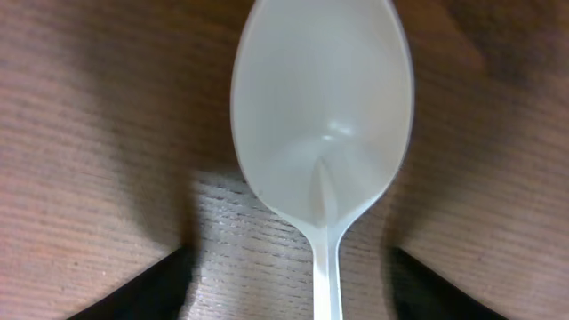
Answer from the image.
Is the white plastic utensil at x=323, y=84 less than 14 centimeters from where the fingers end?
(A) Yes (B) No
A
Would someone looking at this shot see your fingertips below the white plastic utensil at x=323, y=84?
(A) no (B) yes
B
